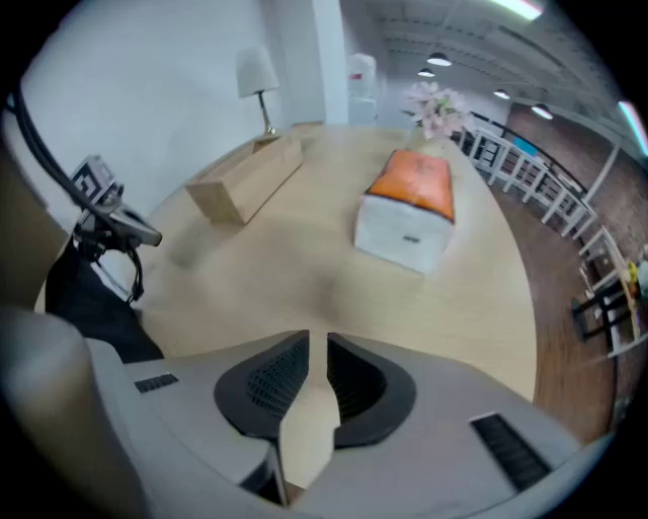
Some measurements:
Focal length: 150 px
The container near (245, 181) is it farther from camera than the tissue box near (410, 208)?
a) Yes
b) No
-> a
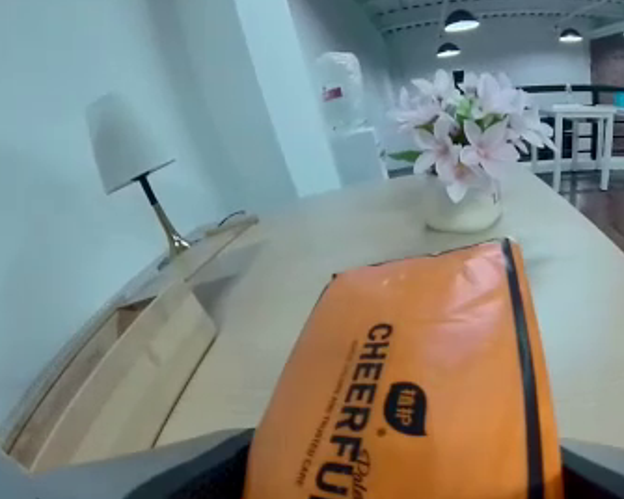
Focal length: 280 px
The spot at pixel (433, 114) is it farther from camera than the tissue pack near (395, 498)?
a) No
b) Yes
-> b
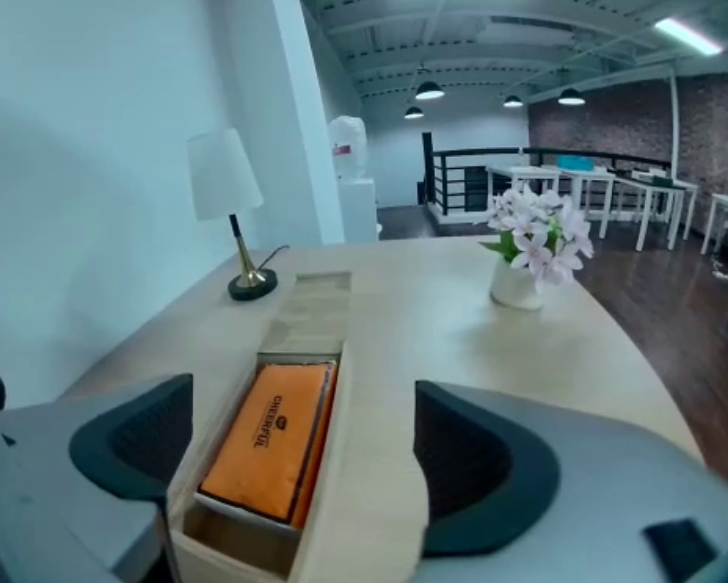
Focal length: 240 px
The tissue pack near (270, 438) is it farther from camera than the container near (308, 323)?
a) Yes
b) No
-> b
